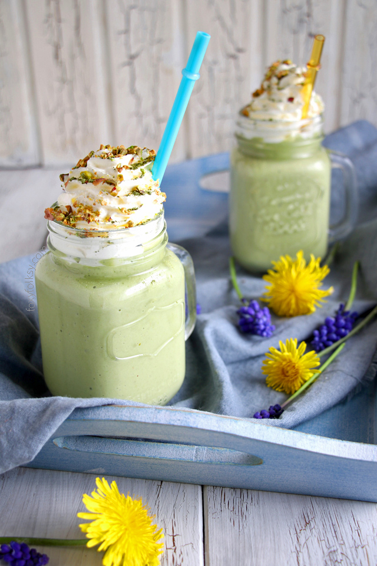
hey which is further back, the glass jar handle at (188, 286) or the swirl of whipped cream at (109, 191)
the glass jar handle
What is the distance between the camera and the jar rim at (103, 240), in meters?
~0.537 m
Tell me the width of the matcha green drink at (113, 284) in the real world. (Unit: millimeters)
~98 mm
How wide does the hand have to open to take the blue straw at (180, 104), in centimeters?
~0.8 cm
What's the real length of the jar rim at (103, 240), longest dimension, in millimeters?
~72 mm
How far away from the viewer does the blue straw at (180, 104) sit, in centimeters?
~54.7 cm
